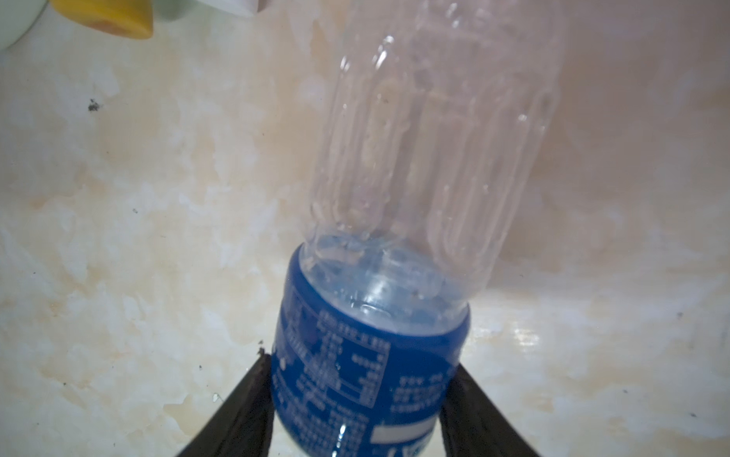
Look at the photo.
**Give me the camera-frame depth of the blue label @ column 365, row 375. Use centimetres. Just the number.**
6.4

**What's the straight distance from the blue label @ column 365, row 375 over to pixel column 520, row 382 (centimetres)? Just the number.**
10.3

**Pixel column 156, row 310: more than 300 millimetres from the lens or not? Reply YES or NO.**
NO.

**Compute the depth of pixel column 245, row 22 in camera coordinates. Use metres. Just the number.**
0.115

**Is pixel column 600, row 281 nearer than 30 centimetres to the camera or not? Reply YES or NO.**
YES.

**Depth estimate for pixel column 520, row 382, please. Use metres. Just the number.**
0.129

